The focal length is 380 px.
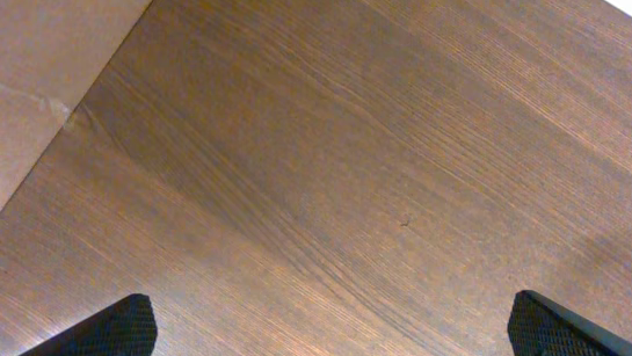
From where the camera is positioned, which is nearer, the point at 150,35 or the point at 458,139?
the point at 458,139

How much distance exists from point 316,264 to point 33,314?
0.971ft

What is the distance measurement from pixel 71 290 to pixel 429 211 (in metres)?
0.378

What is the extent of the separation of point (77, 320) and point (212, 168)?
208 millimetres

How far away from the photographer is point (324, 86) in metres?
0.400

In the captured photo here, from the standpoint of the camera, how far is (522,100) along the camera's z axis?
0.384 metres

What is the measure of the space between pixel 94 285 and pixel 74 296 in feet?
0.075

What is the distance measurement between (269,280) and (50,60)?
1.105ft

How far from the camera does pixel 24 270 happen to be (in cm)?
40.4

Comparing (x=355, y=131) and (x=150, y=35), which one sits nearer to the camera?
(x=355, y=131)

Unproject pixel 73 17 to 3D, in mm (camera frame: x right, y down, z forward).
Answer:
(-266, -176, 426)

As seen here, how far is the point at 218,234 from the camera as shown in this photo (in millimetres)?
393

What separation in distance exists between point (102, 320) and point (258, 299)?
321 mm

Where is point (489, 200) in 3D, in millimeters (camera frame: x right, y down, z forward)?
(179, 23, 377)

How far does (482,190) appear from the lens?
1.242 feet

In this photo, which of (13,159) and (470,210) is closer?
(470,210)

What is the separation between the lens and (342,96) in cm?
39.7

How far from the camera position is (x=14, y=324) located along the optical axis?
0.399 metres

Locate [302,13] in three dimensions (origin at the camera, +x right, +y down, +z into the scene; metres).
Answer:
(-0.014, -0.178, 0.409)

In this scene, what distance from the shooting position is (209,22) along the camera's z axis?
0.415 m

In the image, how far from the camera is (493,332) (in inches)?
14.38
